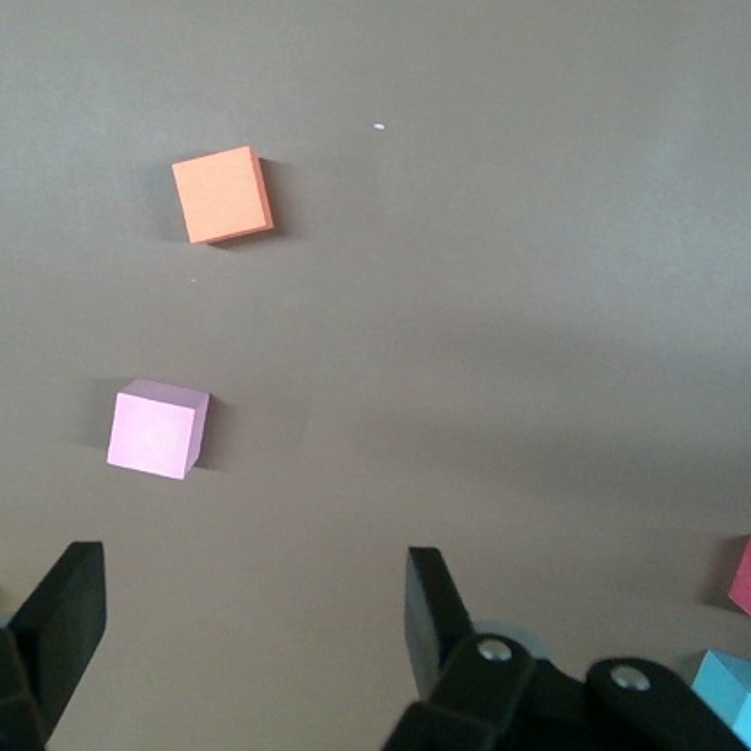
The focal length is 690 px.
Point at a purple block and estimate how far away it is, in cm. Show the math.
Pixel: (160, 418)
Edges: (114, 419), (201, 437)
Apparent size = √((201 - 114)² + (437 - 419)²) = 89 px
True size ≈ 7.0 cm
Depth = focal length · true size / apparent size = 690 · 7.0 / 89 = 54.3 cm
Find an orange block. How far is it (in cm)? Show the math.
Pixel: (224, 195)
Edges: (213, 154), (232, 236)
Apparent size = √((232 - 213)² + (236 - 154)²) = 84 px
True size ≈ 6.2 cm
Depth = focal length · true size / apparent size = 690 · 6.2 / 84 = 50.9 cm
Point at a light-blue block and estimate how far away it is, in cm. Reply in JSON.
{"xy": [743, 691], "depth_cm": 55.6}
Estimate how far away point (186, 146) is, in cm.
56.6
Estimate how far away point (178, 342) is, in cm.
59.0
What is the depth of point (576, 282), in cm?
56.7
